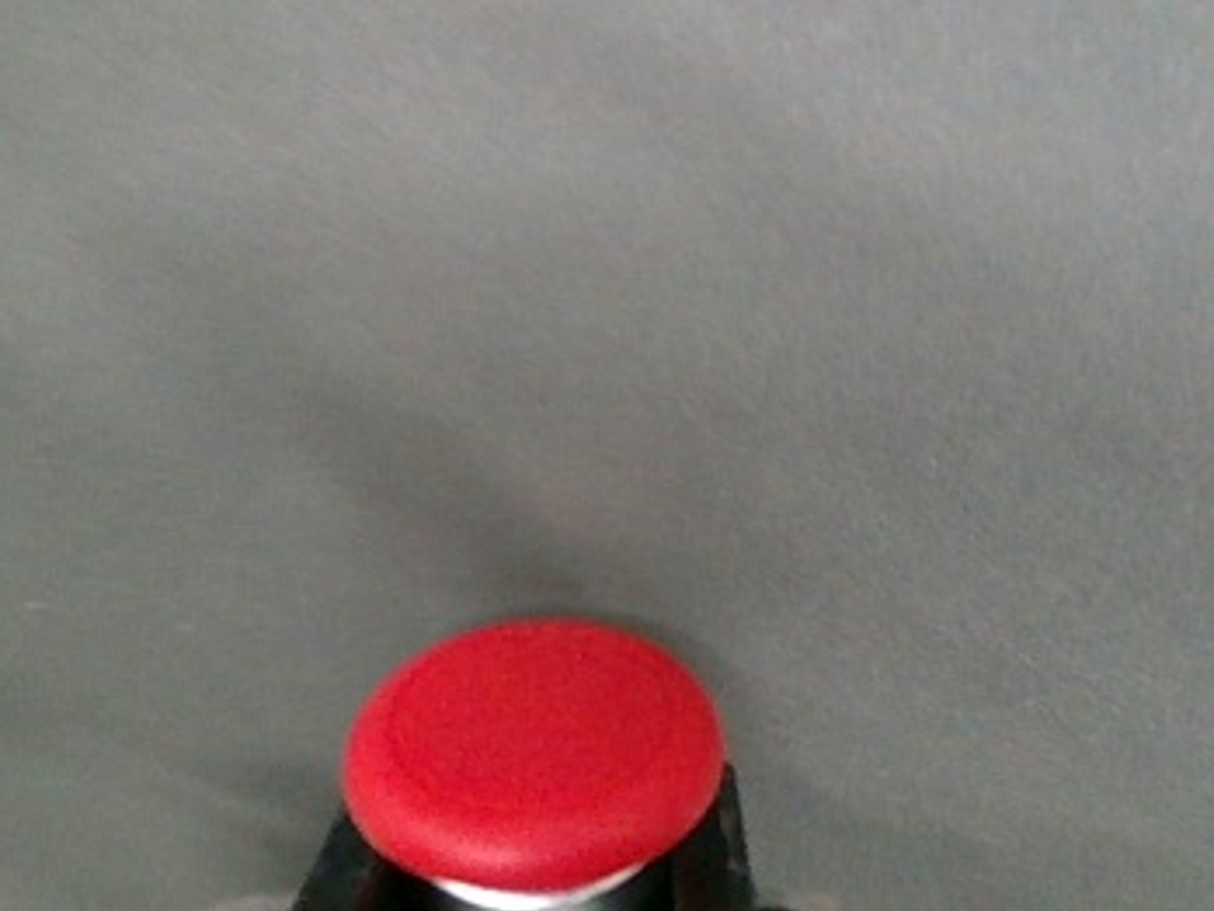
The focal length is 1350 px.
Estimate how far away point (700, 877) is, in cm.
13.3
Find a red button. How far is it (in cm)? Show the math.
Pixel: (540, 756)
Endpoints: (346, 756), (721, 756)
Size in pixels = 721 - 346 = 375 px
Physical size: about 3.9 cm
Depth = focal length * physical size / size in pixels = 1350 * 3.9 / 375 = 14.0 cm
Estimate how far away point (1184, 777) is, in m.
0.16
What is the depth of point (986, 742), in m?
0.16
